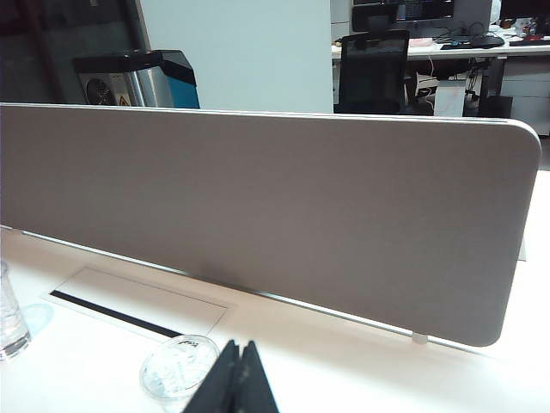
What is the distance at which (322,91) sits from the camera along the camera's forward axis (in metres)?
2.395

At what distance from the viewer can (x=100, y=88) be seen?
1.209m

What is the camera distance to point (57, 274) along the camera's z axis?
2.791 ft

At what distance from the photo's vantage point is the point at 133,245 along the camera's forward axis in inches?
32.16

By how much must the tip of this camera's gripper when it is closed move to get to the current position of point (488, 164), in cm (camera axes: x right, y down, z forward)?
(23.7, -8.1, 33.5)

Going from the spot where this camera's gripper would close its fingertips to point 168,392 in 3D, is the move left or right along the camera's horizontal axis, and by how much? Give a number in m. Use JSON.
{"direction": "left", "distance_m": 0.116}

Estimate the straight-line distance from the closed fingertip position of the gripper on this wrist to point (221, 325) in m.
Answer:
0.604

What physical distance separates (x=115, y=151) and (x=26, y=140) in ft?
0.835

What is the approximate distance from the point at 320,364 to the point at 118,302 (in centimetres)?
40.8

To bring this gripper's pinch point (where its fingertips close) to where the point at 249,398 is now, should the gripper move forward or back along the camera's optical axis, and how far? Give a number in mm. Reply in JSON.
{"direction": "back", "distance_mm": 17}

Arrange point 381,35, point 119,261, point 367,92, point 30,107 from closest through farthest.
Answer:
point 30,107 → point 119,261 → point 381,35 → point 367,92

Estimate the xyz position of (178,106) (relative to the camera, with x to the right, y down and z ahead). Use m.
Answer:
(-0.346, -0.336, 1.332)

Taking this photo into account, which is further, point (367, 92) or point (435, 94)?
point (435, 94)

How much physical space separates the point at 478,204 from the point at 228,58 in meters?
1.893

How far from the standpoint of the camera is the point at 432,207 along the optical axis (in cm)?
48.3

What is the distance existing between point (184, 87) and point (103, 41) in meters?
2.361

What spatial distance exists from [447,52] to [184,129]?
3032 mm

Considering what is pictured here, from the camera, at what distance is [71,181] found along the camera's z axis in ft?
2.624

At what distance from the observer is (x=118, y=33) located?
3.253 metres

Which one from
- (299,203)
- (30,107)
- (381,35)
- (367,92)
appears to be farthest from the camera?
(367,92)

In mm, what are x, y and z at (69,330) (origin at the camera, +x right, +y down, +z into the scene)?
(-372, 221, 693)

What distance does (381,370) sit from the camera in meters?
0.561

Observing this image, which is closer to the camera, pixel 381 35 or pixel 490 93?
pixel 381 35

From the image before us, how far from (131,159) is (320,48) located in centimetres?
186.5

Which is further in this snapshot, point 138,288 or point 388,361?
point 138,288

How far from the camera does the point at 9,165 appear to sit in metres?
0.881

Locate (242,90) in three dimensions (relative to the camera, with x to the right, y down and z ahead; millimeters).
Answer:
(-209, -644, 2201)
